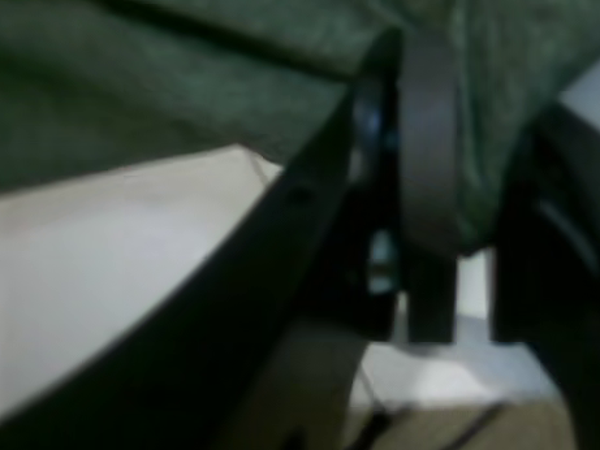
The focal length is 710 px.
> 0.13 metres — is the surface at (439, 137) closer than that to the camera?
yes
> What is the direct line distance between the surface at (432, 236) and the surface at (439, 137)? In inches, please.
about 0.5 inches
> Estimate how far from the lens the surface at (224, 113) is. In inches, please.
about 5.8 inches
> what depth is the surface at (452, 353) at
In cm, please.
about 16.1 centimetres
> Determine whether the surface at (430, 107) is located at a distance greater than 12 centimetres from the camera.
no
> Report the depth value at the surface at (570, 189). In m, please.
about 0.080 metres
